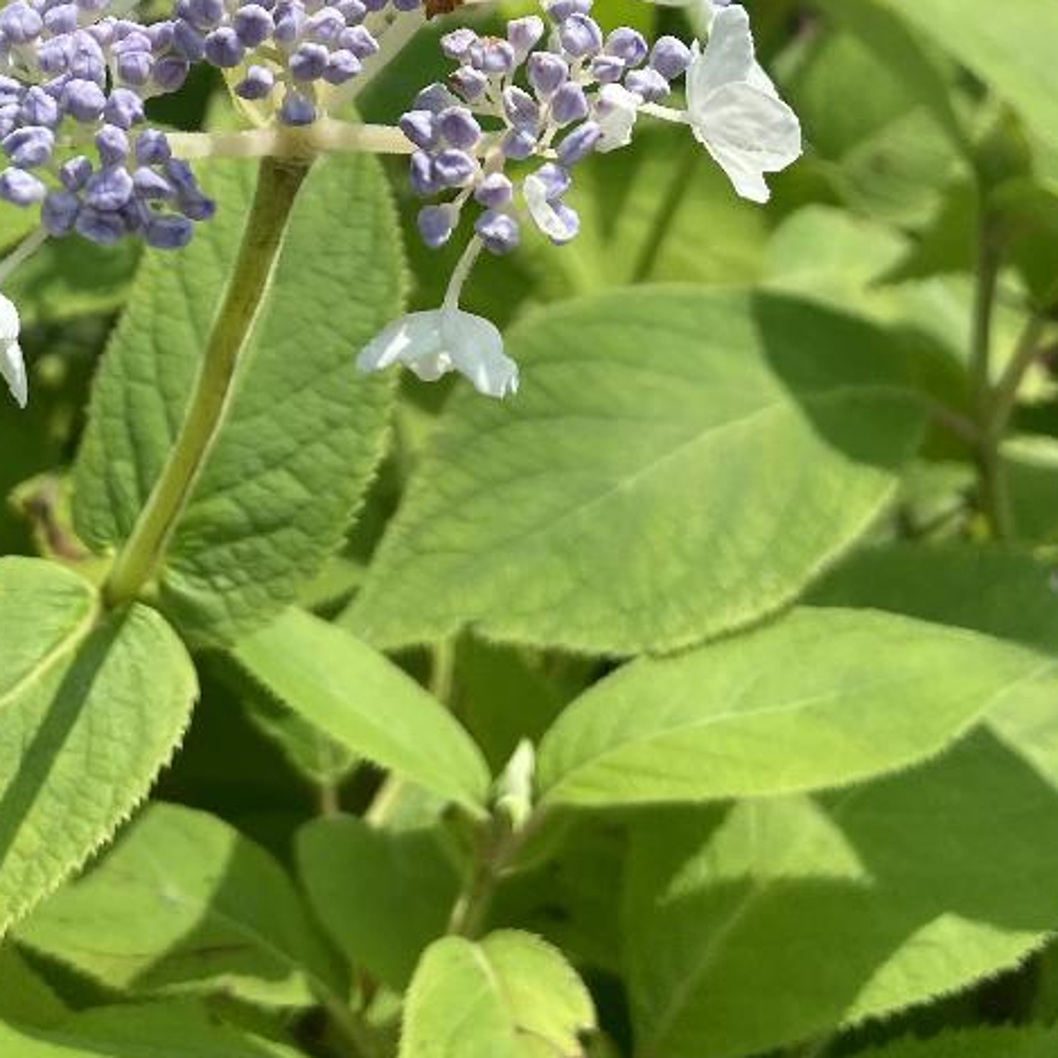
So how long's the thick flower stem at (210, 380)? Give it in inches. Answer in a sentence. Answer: It measures roughly 2.2 inches.
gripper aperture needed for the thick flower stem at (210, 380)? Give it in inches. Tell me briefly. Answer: About 0.2 inches across.
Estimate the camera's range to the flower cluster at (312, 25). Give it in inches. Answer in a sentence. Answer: It's roughly 14.9 inches from the lens.
